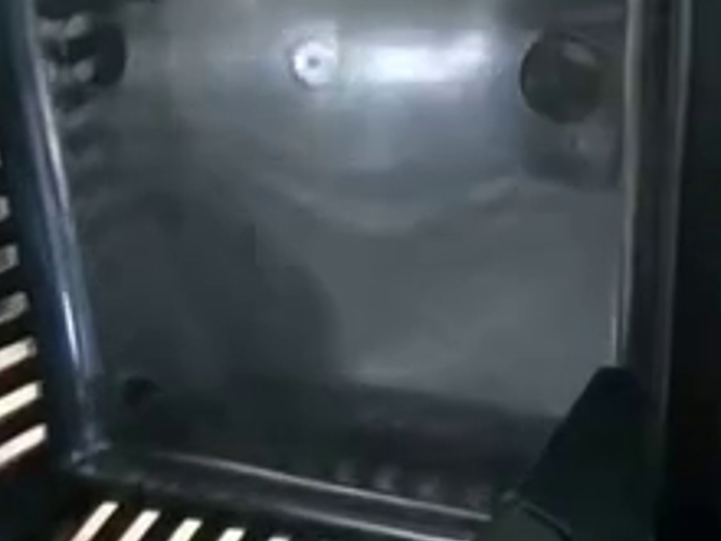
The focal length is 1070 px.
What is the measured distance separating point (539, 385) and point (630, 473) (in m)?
0.11

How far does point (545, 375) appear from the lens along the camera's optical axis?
7.18 inches

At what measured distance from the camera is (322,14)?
0.18 m

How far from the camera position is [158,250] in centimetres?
21.1

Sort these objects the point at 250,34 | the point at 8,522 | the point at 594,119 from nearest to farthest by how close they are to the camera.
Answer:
the point at 594,119 < the point at 250,34 < the point at 8,522

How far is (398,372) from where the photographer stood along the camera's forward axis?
19.6 cm

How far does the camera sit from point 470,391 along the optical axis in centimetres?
19.0

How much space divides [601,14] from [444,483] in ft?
0.30

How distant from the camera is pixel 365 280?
0.19 metres

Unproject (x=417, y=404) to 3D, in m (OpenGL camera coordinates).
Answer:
(0.011, -0.025, -0.196)

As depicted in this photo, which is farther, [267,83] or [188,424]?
[188,424]

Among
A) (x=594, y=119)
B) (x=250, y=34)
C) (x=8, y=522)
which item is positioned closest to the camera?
(x=594, y=119)

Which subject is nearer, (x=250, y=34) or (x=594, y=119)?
(x=594, y=119)

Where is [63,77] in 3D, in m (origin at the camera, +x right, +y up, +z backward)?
(-0.055, 0.037, -0.208)

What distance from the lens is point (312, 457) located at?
209 mm

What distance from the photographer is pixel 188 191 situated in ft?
0.67

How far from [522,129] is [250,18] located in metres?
0.05

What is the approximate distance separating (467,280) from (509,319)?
10 mm

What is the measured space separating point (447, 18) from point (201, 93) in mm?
51

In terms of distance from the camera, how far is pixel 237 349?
0.21 m

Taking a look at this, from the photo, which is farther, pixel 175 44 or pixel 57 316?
pixel 57 316

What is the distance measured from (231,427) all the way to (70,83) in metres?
0.07

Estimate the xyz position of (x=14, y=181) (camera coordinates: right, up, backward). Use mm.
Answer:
(-65, 17, -214)
